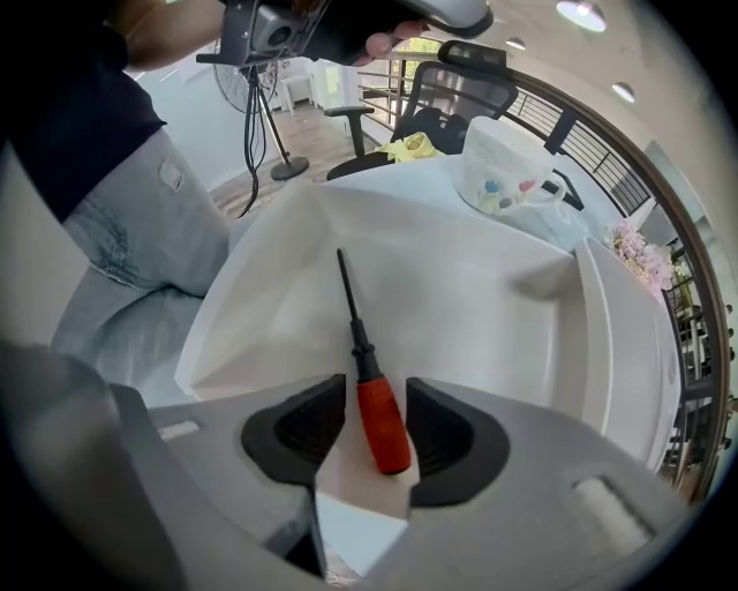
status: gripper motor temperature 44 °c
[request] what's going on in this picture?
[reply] a gripper is positioned around the red handle of a screwdriver in a white bin, with someone in jeans, an office chair and a fan nearby.
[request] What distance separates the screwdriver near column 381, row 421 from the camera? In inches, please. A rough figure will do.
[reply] Approximately 4 inches
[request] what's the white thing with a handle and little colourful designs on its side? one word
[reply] cup
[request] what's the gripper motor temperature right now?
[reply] 44 °c
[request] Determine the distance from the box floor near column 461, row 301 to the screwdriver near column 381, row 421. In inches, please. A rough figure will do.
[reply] Approximately 4 inches
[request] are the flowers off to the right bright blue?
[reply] no, the flowers on the right are pale pink.
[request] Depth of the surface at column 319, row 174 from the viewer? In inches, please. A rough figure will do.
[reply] Approximately 50 inches
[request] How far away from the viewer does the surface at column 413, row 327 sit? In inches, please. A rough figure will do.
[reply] Approximately 5 inches
